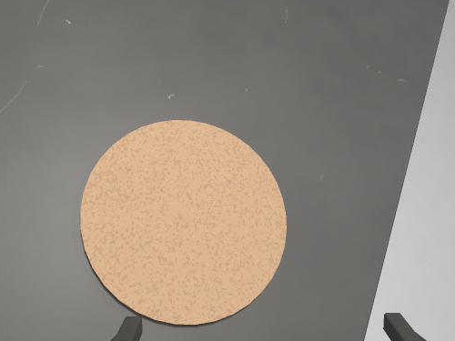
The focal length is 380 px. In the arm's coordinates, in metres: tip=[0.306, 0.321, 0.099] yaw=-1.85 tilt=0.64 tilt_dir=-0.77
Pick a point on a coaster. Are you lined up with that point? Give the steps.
Coaster: pixel (183, 222)
Going straight down, the gripper lands at: (231, 323)
Offset right in the picture ~ -0.026 m
Offset up in the picture ~ 0.046 m
Picture right, in the arm's axes = (cos(yaw), sin(yaw)) = (cos(-1.85), sin(-1.85)) = (-0.276, -0.961)
Picture up, in the arm's axes = (-sin(yaw), cos(yaw)) = (0.961, -0.276)
Move = offset right * picture right + offset up * picture up = -0.026 * (-0.276, -0.961) + 0.046 * (0.961, -0.276) = (0.051, 0.012) m
Goal = tip + move = (0.306, 0.321) + (0.051, 0.012) = (0.357, 0.333) m
Distance to move = sqrt(0.051**2 + 0.012**2) = 0.052 m
Lined up (within 0.02 m)? 0.052 >= 0.02, so no
